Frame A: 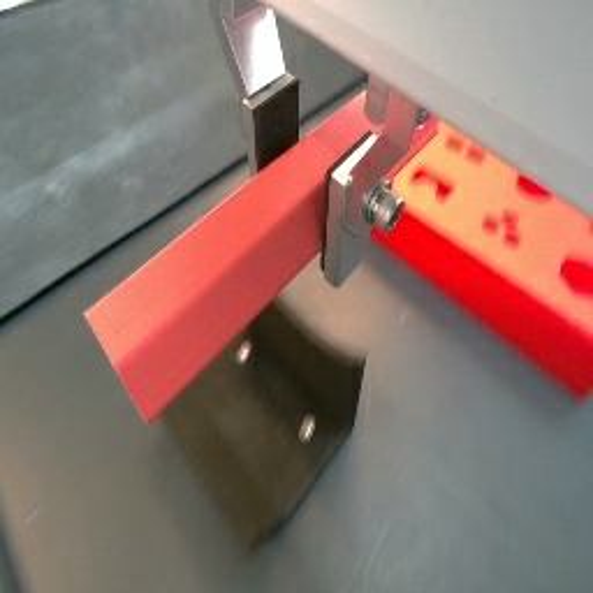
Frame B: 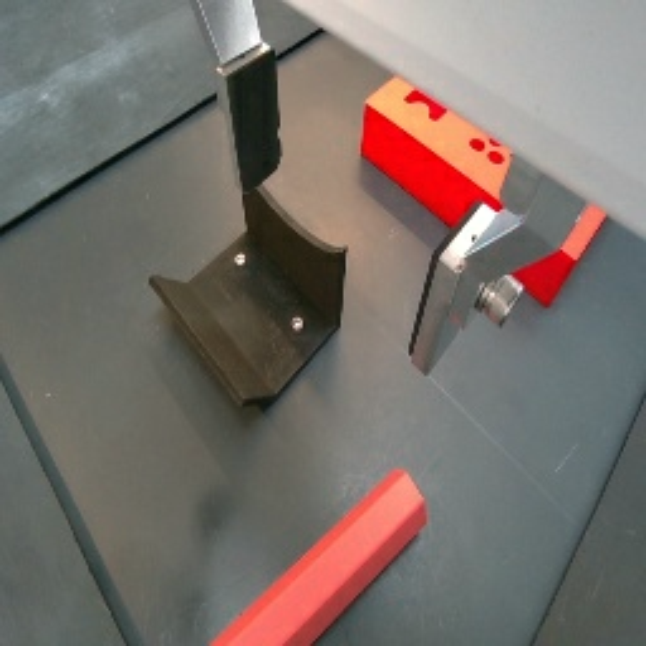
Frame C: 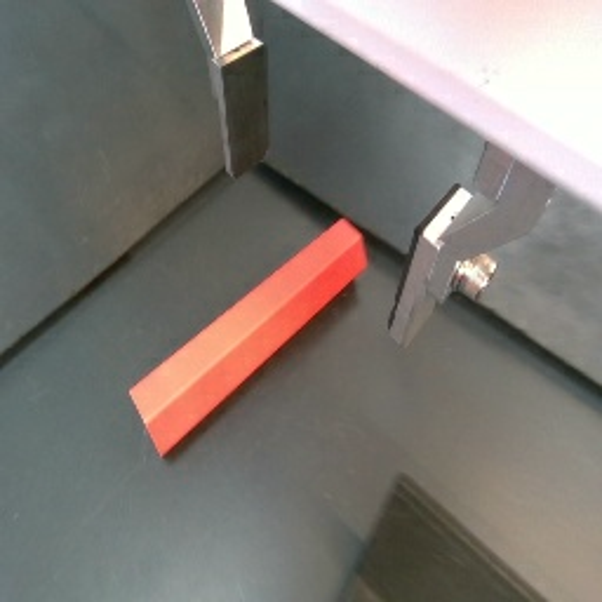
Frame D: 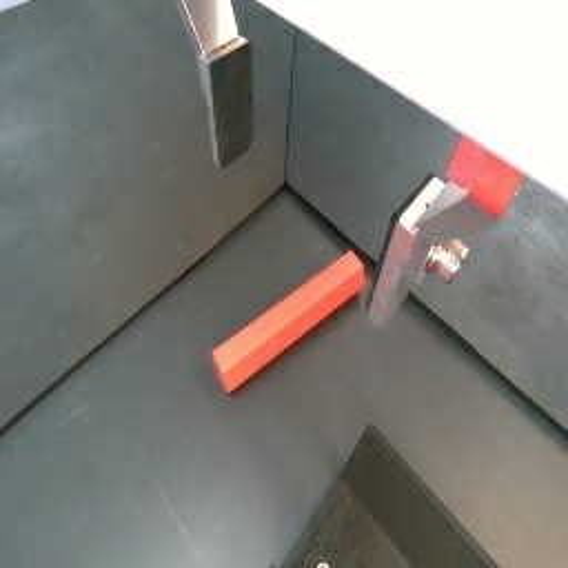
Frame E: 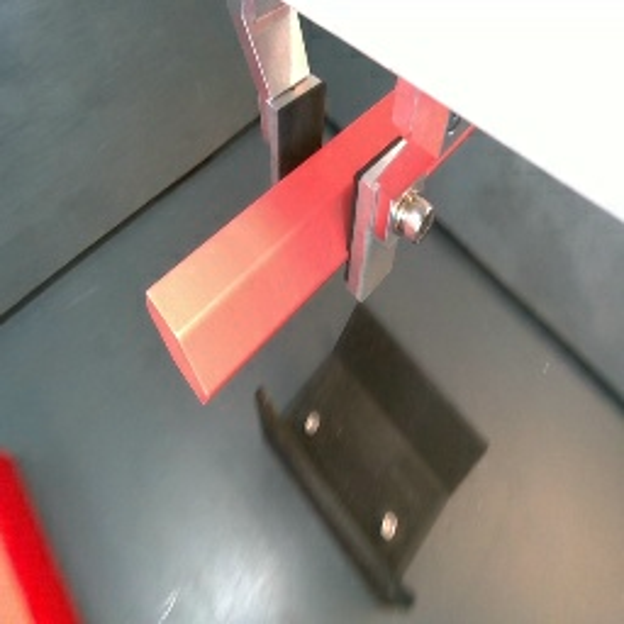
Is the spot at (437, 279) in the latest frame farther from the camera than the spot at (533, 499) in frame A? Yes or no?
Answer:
yes
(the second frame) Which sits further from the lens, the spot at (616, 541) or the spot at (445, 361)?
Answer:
the spot at (445, 361)
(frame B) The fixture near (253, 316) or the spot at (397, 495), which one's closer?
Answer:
the spot at (397, 495)
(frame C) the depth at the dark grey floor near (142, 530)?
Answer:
about 17.5 cm
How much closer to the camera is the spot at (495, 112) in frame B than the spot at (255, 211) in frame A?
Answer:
5.8 cm
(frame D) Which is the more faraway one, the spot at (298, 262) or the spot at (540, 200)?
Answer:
the spot at (298, 262)
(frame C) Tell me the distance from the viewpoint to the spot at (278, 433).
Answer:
about 20.1 cm
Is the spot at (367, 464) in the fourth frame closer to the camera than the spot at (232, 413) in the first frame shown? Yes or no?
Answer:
yes
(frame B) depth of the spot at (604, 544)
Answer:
about 25.2 cm
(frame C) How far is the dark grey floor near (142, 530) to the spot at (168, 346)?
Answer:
about 8.0 cm
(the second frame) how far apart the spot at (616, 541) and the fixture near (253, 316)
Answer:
about 28.3 cm
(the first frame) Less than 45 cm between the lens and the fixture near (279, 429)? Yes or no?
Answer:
yes
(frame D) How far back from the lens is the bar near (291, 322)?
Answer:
about 29.9 cm
